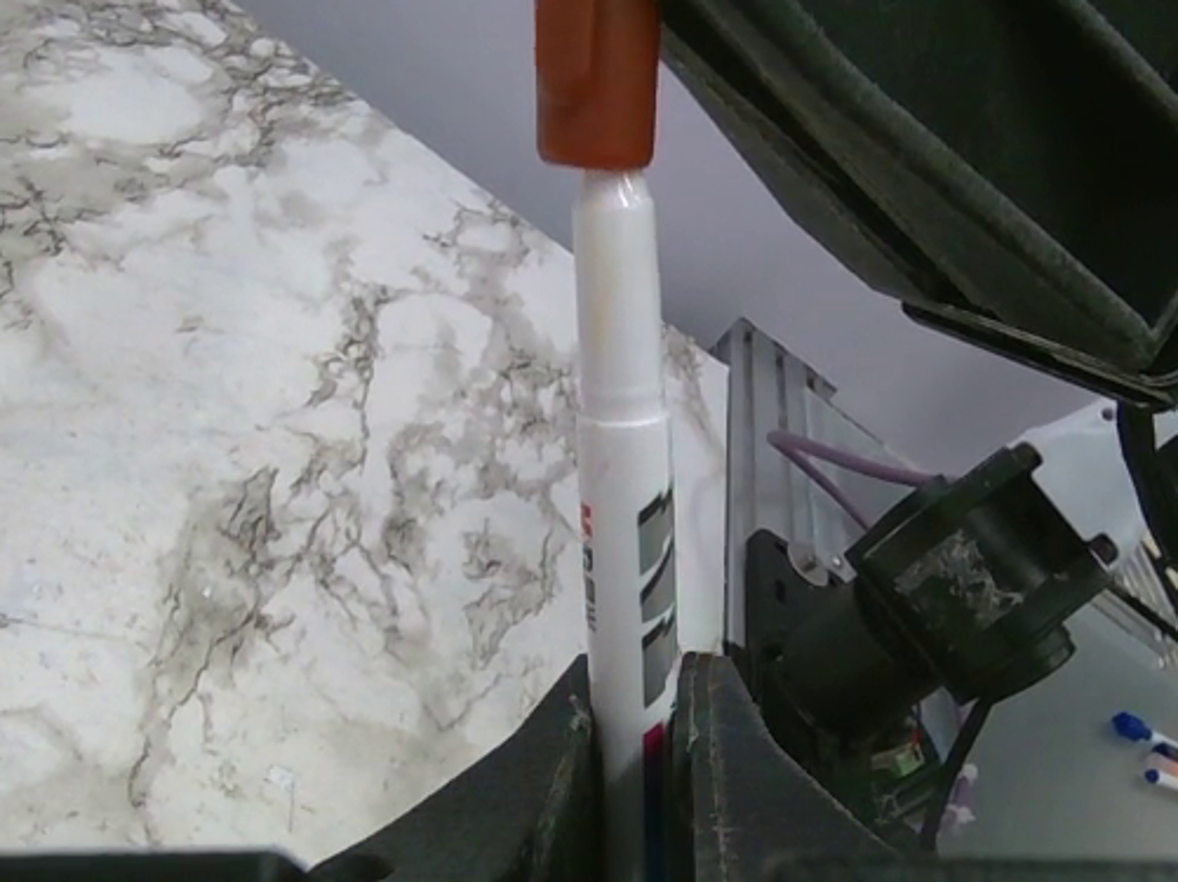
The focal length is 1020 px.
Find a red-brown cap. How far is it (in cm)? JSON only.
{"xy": [607, 59], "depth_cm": 8.8}
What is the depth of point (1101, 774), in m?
0.659
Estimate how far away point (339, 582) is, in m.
0.346
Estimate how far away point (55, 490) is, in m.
0.298
